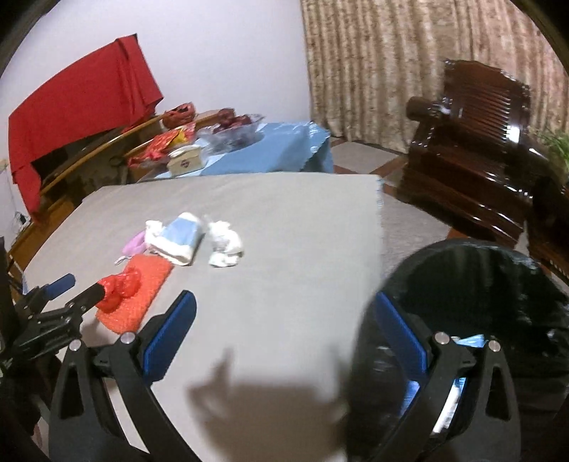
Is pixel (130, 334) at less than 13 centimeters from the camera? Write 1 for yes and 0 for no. 1
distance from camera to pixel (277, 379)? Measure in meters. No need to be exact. Looks like 0.18 meters.
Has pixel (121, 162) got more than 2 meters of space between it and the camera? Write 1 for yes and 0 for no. 0
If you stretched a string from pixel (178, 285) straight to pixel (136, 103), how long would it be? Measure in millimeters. It comes to 1316 millimeters.
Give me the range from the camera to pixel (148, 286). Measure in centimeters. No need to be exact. The camera is 28 centimeters from pixel (148, 286).
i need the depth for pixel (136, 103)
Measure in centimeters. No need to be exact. Roughly 93 centimeters.
